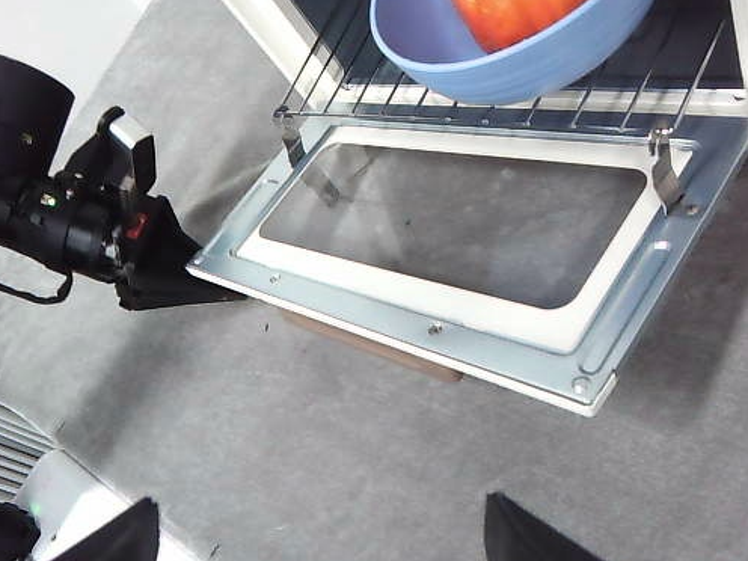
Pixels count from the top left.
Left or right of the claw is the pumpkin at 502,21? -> Right.
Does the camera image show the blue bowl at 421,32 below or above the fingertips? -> Above.
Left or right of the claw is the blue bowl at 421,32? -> Right.
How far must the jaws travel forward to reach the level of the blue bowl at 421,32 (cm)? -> 26.9 centimetres.
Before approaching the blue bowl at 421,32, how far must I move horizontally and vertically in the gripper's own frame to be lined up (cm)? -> Right 5.1 centimetres, then up 9.9 centimetres.
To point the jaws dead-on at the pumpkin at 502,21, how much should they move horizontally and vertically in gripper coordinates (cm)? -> Right 8.4 centimetres, then up 10.1 centimetres.
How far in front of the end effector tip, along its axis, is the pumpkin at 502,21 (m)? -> 0.243 metres.
